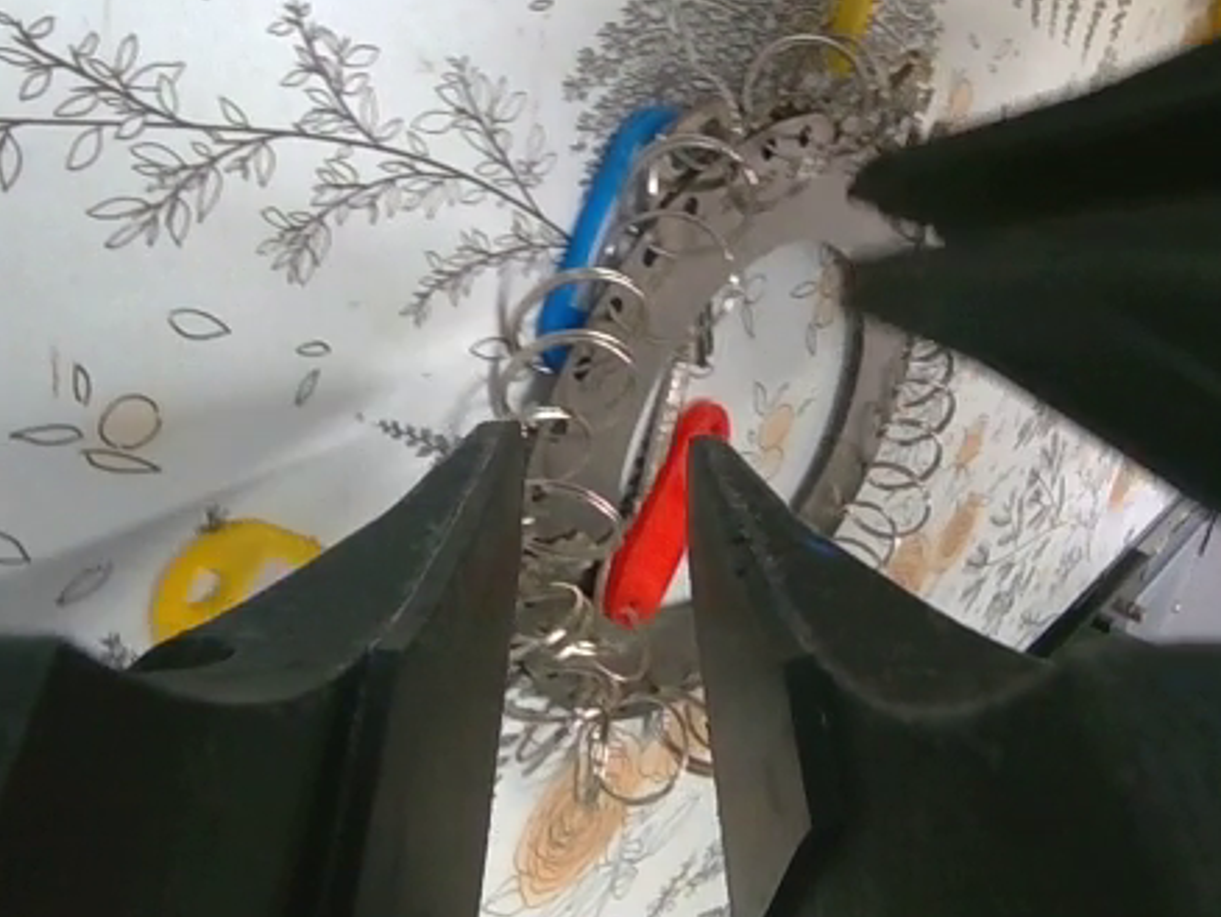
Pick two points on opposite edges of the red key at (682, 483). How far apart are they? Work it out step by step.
Real size ≈ 4.8 cm
Endpoints: (619, 621), (718, 406)
Size in pixels = √((718 − 619)² + (621 − 406)²) = 237 px
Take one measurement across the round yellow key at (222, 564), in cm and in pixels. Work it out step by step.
Real size ≈ 2.0 cm
Endpoints: (151, 607), (283, 529)
Size in pixels = √((283 − 151)² + (607 − 529)²) = 153 px
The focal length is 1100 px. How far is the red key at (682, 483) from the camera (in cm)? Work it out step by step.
Distance from the camera = focal length × real size ÷ size in pixels = 1100 × 4.8 ÷ 237 = 22.3 cm
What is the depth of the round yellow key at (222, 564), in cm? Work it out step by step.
Distance from the camera = focal length × real size ÷ size in pixels = 1100 × 2.0 ÷ 153 = 14.4 cm
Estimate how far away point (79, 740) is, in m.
0.033
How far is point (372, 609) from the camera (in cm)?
8.5
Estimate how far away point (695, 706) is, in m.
0.267
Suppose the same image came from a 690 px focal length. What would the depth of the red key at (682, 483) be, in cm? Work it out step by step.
Distance from the camera = focal length × real size ÷ size in pixels = 690 × 4.8 ÷ 237 = 14.0 cm
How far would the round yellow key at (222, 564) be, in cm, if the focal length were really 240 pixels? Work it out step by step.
Distance from the camera = focal length × real size ÷ size in pixels = 240 × 2.0 ÷ 153 = 3.1 cm
